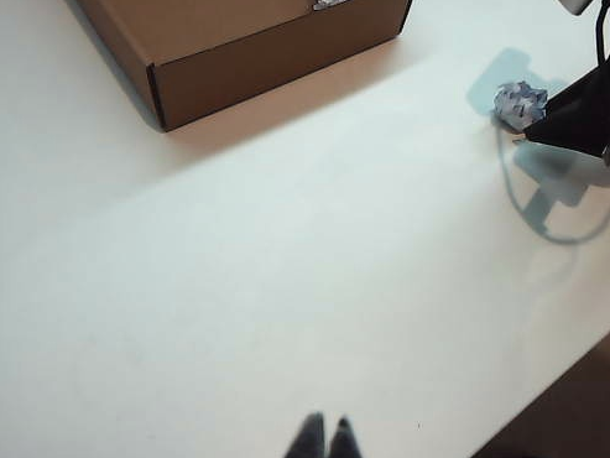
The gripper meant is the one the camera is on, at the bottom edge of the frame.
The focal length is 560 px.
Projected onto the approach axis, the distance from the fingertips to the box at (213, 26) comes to thirty-eight centimetres.
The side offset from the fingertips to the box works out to twelve centimetres to the left.
